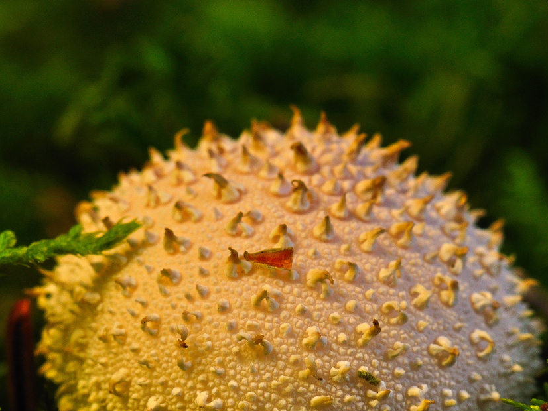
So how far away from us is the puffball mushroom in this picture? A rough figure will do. 69 mm.
